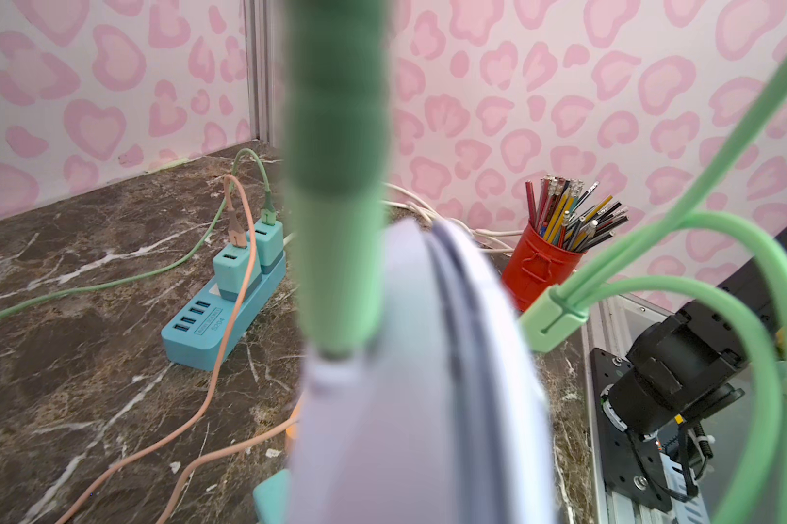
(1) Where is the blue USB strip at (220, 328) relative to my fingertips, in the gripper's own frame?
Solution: Left 199 millimeters, down 84 millimeters, forward 200 millimeters.
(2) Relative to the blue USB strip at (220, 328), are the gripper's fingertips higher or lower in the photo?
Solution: Lower.
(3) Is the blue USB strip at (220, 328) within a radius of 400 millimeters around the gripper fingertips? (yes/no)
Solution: Yes.
